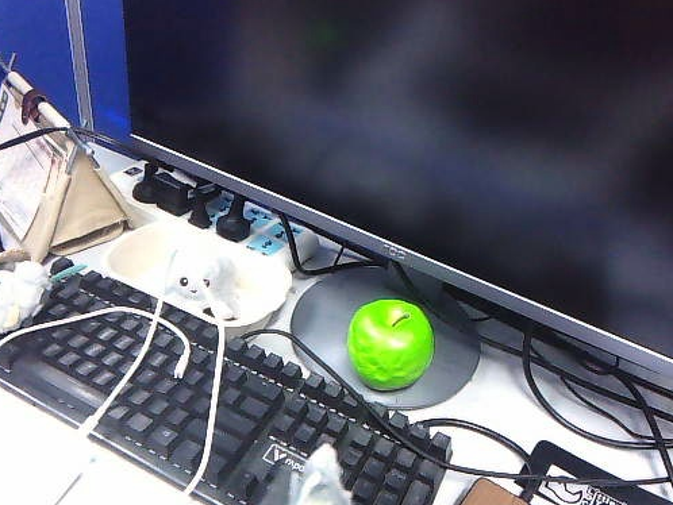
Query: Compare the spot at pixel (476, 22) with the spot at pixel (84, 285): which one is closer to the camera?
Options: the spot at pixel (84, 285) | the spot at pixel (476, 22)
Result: the spot at pixel (476, 22)
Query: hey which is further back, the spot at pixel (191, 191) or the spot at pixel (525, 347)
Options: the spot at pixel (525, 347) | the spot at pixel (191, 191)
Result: the spot at pixel (191, 191)
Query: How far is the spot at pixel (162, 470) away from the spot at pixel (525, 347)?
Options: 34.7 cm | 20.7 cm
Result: 34.7 cm
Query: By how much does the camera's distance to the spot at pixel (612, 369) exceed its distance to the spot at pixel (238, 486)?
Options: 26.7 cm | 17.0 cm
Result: 17.0 cm
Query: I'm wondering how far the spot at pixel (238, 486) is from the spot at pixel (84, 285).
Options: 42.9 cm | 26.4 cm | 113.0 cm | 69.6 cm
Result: 26.4 cm
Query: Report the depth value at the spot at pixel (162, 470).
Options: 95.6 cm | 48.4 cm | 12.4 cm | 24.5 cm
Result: 48.4 cm
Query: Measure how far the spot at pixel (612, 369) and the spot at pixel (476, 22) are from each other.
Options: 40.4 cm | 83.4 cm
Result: 40.4 cm
